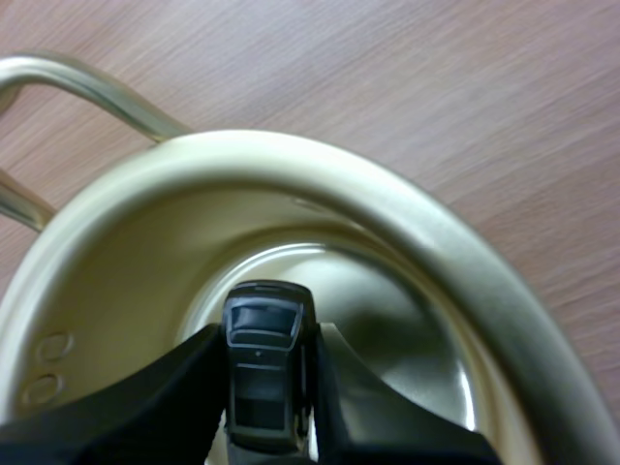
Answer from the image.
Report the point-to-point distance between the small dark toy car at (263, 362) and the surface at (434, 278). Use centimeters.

5.6 cm

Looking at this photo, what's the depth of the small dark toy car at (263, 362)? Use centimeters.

10.1 cm

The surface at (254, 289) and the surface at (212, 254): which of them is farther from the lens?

the surface at (212, 254)

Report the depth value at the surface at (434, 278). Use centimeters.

6.7 cm

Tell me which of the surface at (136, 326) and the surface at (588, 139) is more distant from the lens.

the surface at (136, 326)

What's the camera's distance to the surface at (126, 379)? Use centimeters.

7.7 cm

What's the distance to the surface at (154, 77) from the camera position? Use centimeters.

19.0 cm

